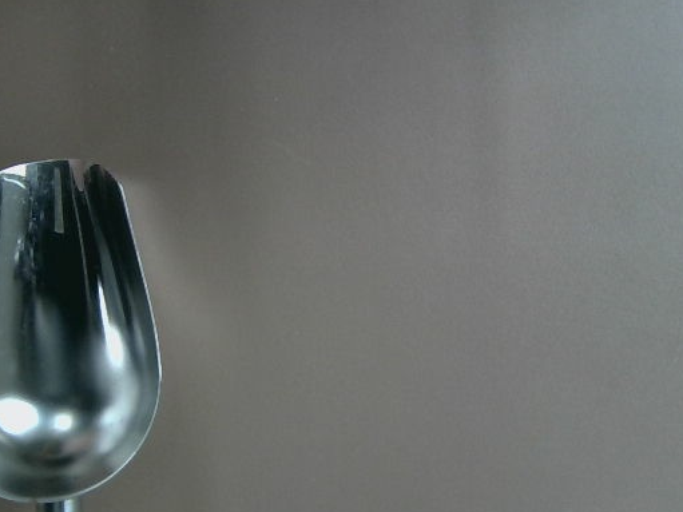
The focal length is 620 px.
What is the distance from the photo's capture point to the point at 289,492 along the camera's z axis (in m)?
0.311

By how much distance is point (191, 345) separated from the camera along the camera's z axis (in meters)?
0.298

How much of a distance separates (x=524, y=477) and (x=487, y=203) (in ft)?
0.464

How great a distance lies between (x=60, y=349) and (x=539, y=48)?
0.259 metres

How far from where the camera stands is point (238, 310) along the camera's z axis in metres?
0.298

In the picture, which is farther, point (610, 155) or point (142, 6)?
point (610, 155)

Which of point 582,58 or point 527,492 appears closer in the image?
point 582,58

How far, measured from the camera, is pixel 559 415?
31.9 centimetres

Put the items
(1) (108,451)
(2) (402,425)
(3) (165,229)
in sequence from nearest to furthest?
(1) (108,451) < (3) (165,229) < (2) (402,425)

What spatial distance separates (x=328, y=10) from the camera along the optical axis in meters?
0.283

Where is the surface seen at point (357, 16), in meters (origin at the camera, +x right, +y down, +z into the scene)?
(0.007, -0.111, 0.285)

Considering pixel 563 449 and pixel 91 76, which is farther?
pixel 563 449

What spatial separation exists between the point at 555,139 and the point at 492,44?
55 mm

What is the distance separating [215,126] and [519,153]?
0.476ft

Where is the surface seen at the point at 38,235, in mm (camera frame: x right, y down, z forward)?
(-134, -9, 268)

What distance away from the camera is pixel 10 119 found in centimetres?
27.7

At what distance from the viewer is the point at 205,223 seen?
0.954 feet

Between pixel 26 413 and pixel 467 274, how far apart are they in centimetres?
21.1

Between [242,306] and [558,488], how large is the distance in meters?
0.186

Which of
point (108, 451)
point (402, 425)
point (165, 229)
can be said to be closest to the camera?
point (108, 451)

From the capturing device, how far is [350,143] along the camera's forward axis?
0.958ft

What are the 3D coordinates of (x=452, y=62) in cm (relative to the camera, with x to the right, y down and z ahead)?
(5.2, -9.1, 29.1)

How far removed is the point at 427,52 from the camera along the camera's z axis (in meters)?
0.290
